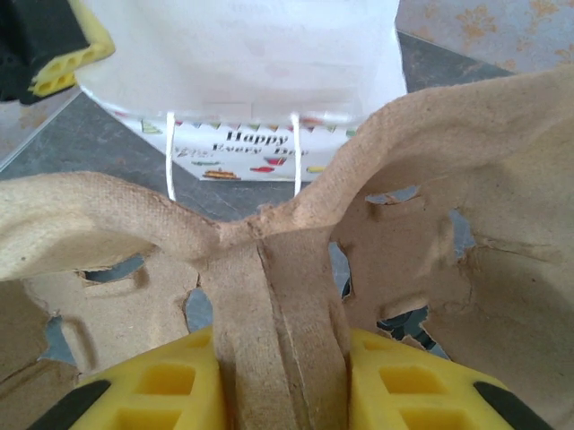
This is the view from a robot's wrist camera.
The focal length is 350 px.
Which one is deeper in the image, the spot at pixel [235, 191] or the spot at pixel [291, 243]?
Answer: the spot at pixel [235, 191]
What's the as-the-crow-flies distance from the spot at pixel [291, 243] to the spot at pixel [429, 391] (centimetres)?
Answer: 4.0 centimeters
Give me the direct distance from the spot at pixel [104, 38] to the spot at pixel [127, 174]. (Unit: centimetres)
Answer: 33.9 centimeters
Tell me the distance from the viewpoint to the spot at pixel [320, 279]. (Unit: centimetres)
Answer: 7.4 centimeters
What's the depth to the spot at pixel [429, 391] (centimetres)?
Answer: 6.8 centimeters
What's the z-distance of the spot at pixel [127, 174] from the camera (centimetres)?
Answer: 53.6 centimeters
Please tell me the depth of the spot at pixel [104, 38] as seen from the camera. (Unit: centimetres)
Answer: 22.7 centimeters
